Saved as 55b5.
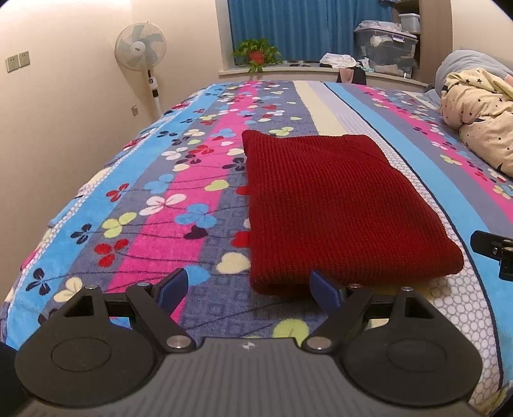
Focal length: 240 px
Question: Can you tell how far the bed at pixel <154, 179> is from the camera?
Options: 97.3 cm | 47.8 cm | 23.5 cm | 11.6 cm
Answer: 47.8 cm

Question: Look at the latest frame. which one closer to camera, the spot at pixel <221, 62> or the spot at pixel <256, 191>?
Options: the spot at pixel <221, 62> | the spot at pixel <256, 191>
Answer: the spot at pixel <256, 191>

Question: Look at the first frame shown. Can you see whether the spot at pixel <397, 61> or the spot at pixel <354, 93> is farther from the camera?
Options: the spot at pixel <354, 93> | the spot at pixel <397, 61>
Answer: the spot at pixel <397, 61>

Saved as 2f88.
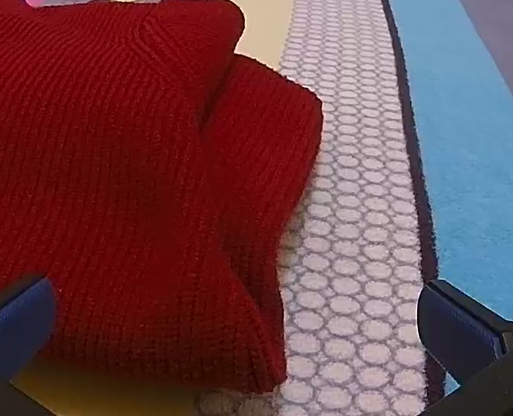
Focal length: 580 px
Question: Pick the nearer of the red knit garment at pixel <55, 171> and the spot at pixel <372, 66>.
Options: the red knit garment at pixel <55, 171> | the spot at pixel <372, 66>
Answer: the red knit garment at pixel <55, 171>

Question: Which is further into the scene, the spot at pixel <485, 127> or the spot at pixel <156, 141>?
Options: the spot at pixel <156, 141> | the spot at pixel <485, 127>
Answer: the spot at pixel <485, 127>

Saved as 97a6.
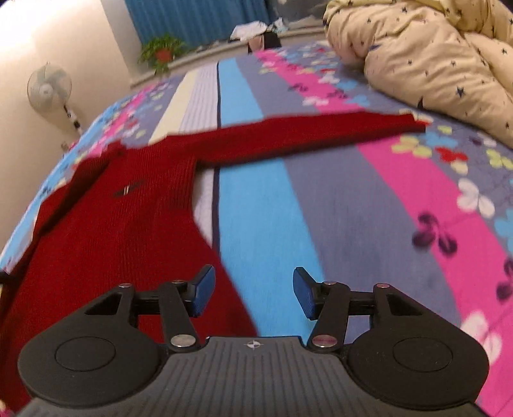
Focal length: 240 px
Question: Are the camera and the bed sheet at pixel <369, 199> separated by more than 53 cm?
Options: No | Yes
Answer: No

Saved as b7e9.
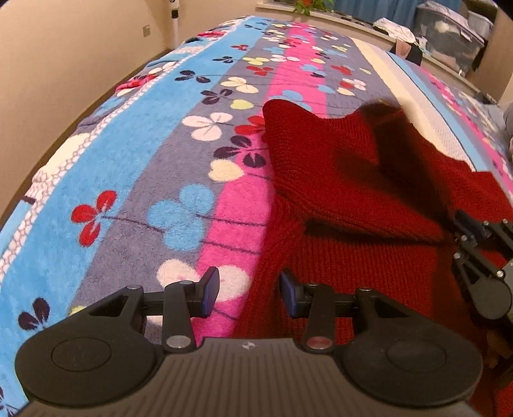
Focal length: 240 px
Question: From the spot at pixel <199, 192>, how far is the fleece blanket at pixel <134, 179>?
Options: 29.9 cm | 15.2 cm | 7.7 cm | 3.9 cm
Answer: 7.7 cm

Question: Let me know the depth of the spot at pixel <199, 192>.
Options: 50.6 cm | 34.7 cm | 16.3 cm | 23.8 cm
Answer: 23.8 cm

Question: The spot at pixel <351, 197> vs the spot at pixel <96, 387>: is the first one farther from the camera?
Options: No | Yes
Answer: Yes

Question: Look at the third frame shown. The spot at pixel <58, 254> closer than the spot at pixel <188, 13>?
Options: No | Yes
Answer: Yes

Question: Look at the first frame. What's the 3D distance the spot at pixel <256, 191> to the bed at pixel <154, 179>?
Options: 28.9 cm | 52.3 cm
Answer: 28.9 cm

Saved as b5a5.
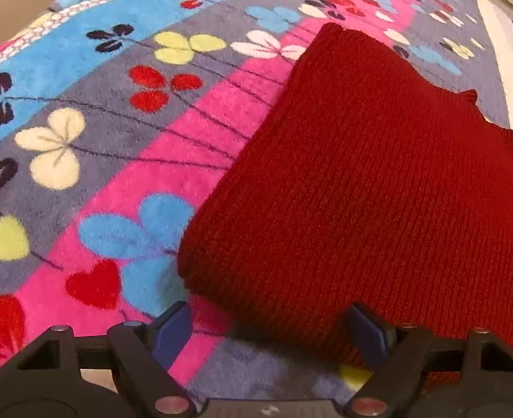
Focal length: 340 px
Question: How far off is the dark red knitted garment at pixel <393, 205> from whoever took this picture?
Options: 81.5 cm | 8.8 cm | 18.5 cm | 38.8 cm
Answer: 18.5 cm

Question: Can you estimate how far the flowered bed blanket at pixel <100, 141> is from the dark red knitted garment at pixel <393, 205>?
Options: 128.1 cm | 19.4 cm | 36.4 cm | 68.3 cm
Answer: 19.4 cm

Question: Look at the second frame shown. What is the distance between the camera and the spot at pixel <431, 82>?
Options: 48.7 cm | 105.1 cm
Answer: 48.7 cm

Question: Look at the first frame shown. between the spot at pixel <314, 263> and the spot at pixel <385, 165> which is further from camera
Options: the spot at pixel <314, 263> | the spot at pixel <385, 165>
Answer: the spot at pixel <385, 165>

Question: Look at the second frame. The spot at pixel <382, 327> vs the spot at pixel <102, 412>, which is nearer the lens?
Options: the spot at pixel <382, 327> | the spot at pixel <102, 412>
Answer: the spot at pixel <102, 412>

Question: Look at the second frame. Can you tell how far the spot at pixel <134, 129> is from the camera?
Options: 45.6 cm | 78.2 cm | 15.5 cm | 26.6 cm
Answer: 26.6 cm

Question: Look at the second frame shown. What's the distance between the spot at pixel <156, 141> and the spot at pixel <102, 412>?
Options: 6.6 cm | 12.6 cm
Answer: 12.6 cm

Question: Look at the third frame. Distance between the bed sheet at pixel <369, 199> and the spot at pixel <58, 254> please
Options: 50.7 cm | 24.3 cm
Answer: 50.7 cm

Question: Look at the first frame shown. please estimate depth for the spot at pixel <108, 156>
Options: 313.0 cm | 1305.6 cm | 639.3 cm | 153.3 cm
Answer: 153.3 cm

